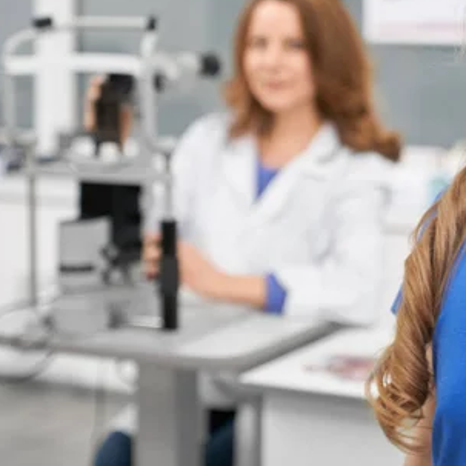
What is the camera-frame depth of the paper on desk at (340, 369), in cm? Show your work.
Opposite edges: (306, 364), (373, 369)
Physical size across the view ≈ 10.9 cm
Size in pixels = √((373 - 306)² + (369 - 364)²) = 67 px
Focal length ≈ 1170 px
Distance from the camera = focal length × physical size / size in pixels = 1170 × 10.9 / 67 = 190.3 cm
